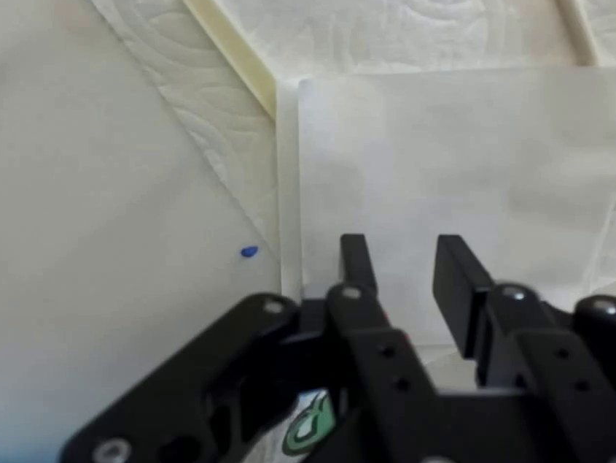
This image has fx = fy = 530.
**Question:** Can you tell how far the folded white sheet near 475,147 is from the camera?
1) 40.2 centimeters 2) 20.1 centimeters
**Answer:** 2

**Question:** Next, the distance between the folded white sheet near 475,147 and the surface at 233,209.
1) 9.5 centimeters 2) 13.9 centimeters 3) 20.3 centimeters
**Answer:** 1

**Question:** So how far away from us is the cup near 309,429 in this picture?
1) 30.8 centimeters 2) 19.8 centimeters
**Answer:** 2

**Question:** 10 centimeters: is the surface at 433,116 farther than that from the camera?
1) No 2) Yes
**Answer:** 2

